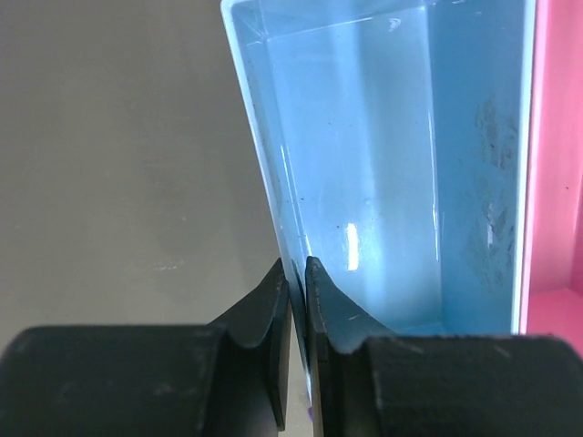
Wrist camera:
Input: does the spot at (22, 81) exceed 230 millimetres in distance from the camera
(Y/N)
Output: N.
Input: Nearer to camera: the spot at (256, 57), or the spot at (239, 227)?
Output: The nearer one is the spot at (256, 57).
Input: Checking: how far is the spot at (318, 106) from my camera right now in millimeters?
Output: Depth: 147 millimetres.
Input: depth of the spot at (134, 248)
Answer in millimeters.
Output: It's about 183 millimetres away.
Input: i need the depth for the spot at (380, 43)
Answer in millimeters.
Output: It's about 140 millimetres away.
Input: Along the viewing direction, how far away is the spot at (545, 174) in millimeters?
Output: I'd estimate 171 millimetres.
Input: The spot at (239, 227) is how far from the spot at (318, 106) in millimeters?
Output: They're about 72 millimetres apart.
